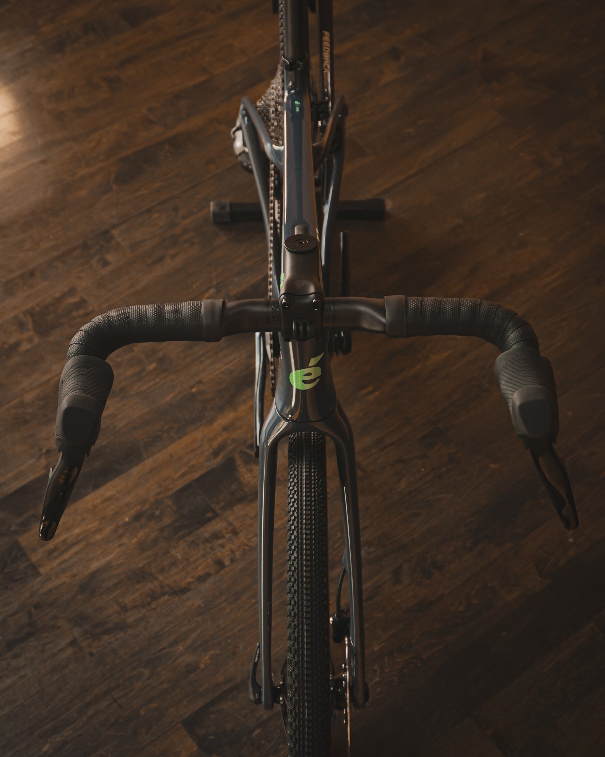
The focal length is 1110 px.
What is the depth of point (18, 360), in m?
1.835
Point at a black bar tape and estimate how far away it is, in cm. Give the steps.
Position in the image: (149, 327)
Opposite edges: (70, 342), (222, 315)
Span in the image = sqrt((222 - 70)^2 + (342 - 315)^2) = 154 px
Physical span: about 15.1 cm
Depth = focal length * physical span / span in the image = 1110 * 15.1 / 154 = 108.8 cm
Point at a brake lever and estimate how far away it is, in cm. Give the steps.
Position in the image: (58, 493)
Opposite edges: (42, 540), (70, 459)
Span in the image = sqrt((70 - 42)^2 + (540 - 459)^2) = 86 px
Physical span: about 7.9 cm
Depth = focal length * physical span / span in the image = 1110 * 7.9 / 86 = 102.0 cm
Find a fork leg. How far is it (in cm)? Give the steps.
Position in the image: (265, 541)
Opposite edges: (265, 707), (272, 405)
Span in the image = sqrt((272 - 265)^2 + (707 - 405)^2) = 302 px
Physical span: about 33.5 cm
Depth = focal length * physical span / span in the image = 1110 * 33.5 / 302 = 123.1 cm
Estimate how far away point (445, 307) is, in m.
1.078
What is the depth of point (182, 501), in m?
1.664
